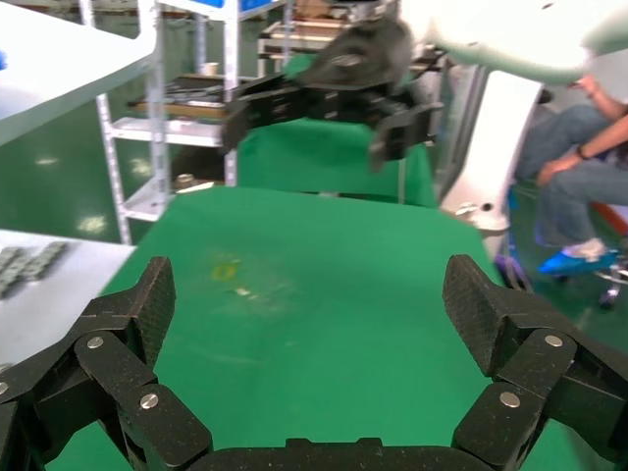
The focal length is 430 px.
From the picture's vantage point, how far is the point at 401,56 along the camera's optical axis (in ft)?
1.218

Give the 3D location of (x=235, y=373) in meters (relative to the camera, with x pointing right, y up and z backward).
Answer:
(-0.090, -0.159, -0.482)

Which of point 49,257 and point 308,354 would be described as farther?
point 49,257

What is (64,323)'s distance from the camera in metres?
0.618

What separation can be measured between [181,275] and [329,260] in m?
0.228

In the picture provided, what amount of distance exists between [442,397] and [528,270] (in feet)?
6.712

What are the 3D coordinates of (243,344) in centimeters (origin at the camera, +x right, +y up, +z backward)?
(-8.7, -13.5, -51.8)

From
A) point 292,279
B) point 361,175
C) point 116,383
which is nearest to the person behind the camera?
point 116,383

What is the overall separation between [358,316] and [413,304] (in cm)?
8.7

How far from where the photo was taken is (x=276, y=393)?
1.530 feet

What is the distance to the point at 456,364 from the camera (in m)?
0.532

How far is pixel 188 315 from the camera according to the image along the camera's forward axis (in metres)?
0.547

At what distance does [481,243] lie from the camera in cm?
76.2

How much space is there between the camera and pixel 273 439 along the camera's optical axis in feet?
1.389

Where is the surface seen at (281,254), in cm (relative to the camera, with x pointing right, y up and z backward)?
(-5.3, -3.0, -67.6)

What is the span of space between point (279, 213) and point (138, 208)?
93.2 centimetres

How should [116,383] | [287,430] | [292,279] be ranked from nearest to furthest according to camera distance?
1. [116,383]
2. [287,430]
3. [292,279]

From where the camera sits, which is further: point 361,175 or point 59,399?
point 361,175

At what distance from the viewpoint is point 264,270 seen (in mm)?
641

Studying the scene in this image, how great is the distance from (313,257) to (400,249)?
0.151 meters

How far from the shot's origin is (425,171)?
1217 millimetres

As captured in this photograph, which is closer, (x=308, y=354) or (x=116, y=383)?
(x=116, y=383)

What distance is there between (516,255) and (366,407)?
7.180ft
